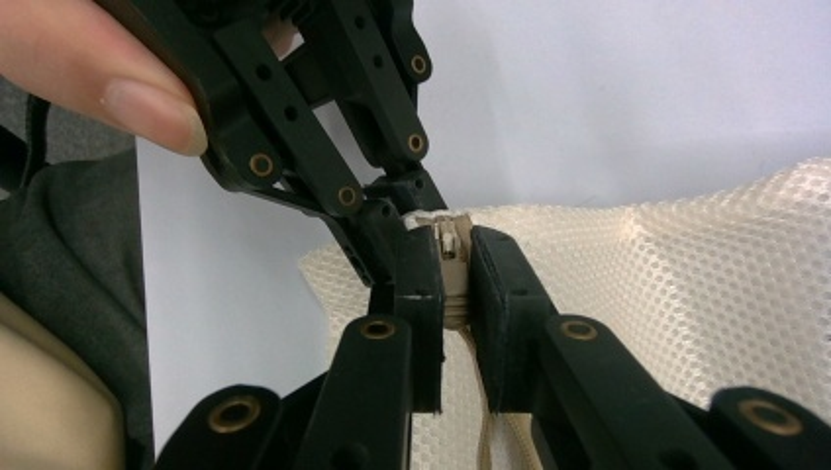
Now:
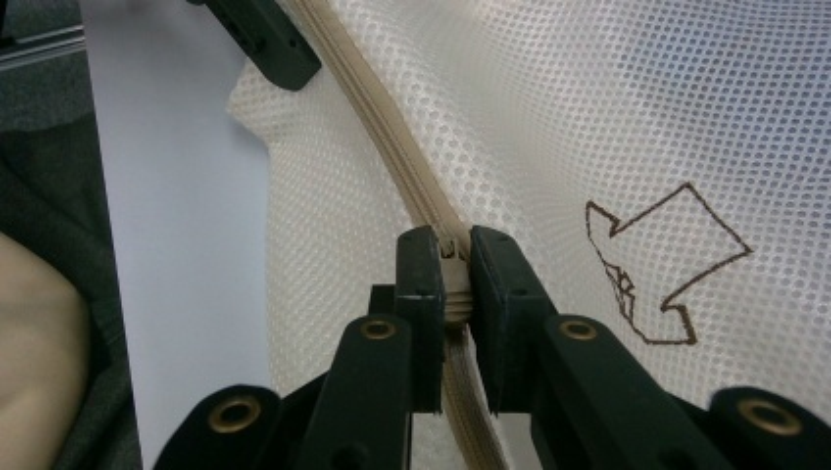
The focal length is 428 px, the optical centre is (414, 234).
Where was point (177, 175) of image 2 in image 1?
[225, 371]
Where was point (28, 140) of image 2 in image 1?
[70, 186]
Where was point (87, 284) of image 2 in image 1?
[125, 383]
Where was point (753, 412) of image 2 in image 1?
on the gripper
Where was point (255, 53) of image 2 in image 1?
moved
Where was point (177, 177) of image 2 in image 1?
[225, 373]
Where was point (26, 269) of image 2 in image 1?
[63, 383]
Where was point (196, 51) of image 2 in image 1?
hidden
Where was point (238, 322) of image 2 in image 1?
out of view
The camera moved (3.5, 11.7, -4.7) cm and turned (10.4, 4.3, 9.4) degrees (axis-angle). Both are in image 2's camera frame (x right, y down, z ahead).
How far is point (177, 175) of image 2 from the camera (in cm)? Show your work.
In image 1: (225, 371)
Lens distortion: small
With the camera's turn undone = (225, 371) rotated by (-10.4, -4.3, -9.4) degrees = (202, 507)
Disparity in y = 507 - 175 = 332 px
Pixels from centre = 507 - 234 = 273 px
Depth = (focal length × move down - pixels from centre × move ahead) / disparity = (428 × 11.7 - 273 × (-4.7)) / 332 = (5007.6 - (-1283.1)) / 332 = 6290.7 / 332 = 18.9 cm
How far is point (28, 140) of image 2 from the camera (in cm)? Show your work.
In image 1: (70, 186)
Lens distortion: small
With the camera's turn undone = (70, 186) rotated by (-10.4, -4.3, -9.4) degrees = (13, 327)
Disparity in y = 327 - 140 = 187 px
Pixels from centre = 327 - 234 = 93 px
Depth = (focal length × move down - pixels from centre × move ahead) / disparity = (428 × 11.7 - 93 × (-4.7)) / 187 = (5007.6 - (-437.1)) / 187 = 5444.7 / 187 = 29.1 cm
